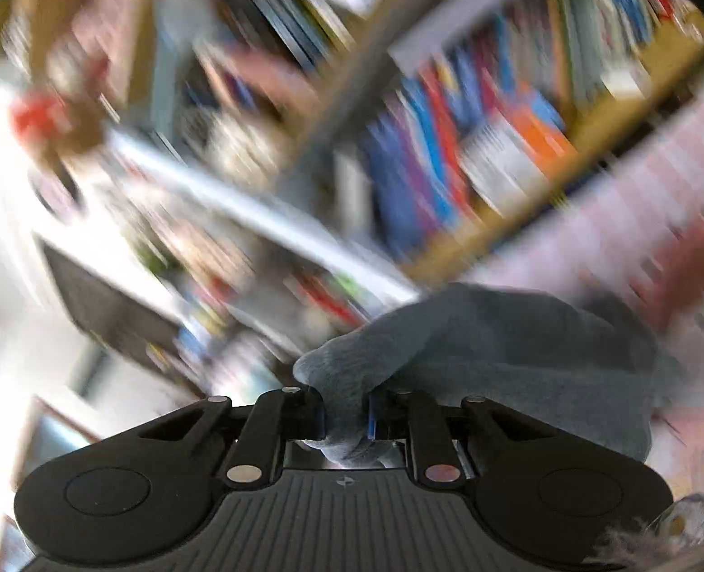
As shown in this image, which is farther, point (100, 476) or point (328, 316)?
point (328, 316)

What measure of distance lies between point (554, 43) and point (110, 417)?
124.42 inches

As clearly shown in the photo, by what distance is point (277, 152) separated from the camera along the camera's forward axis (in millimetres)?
417

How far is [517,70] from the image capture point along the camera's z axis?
12.55 inches

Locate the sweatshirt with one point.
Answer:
(490, 356)

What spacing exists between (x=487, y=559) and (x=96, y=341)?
10.213ft

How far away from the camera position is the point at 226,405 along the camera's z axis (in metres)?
0.082

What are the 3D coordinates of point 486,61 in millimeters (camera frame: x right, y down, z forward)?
(167, -277, 324)

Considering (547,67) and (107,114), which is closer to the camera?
(547,67)

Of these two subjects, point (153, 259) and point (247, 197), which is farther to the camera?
point (153, 259)

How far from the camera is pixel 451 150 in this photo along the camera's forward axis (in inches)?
16.89

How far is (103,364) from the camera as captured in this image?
2216 mm

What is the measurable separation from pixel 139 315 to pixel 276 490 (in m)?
2.146

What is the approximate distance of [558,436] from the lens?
0.200ft

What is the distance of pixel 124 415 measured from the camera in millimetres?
2143

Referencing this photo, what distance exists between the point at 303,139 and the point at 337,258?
0.189 meters

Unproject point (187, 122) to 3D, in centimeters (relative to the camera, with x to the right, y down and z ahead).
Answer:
(-24.2, -24.5, 41.8)

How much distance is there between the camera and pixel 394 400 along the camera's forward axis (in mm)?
96
